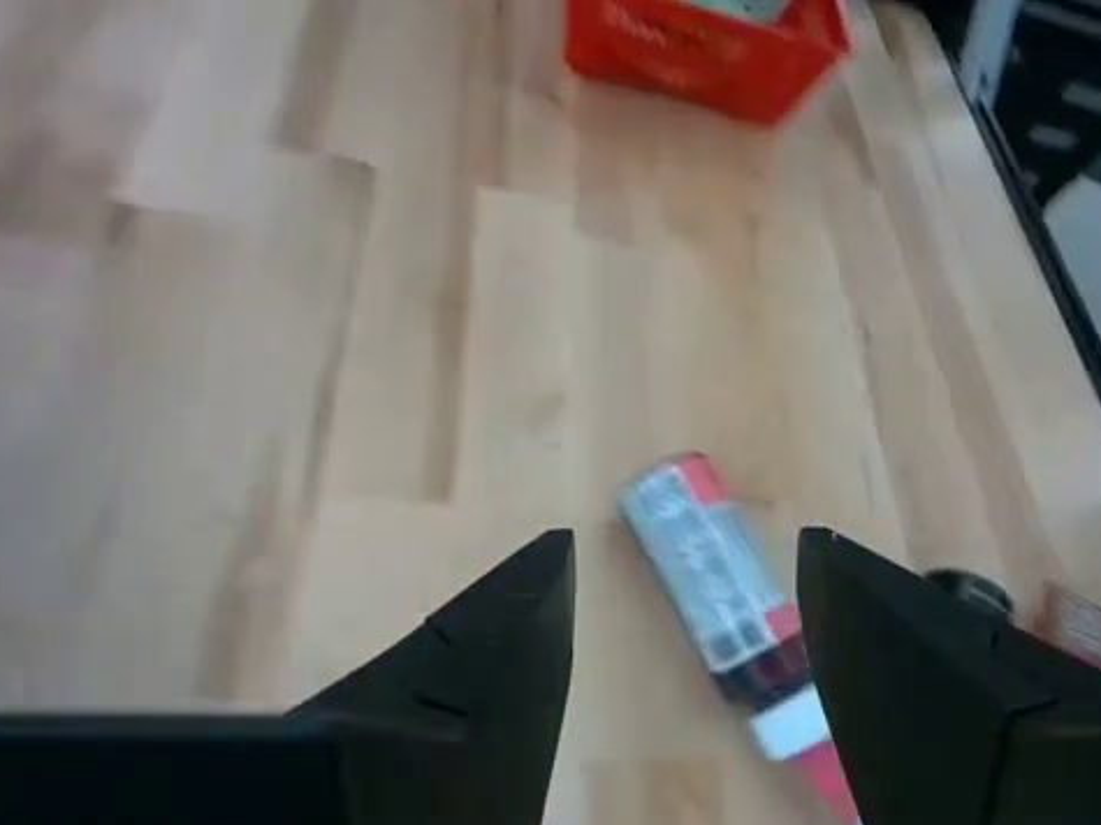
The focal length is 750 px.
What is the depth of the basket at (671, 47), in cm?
38.2
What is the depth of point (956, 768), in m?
0.067
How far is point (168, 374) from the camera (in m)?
0.246
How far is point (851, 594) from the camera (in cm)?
8.7
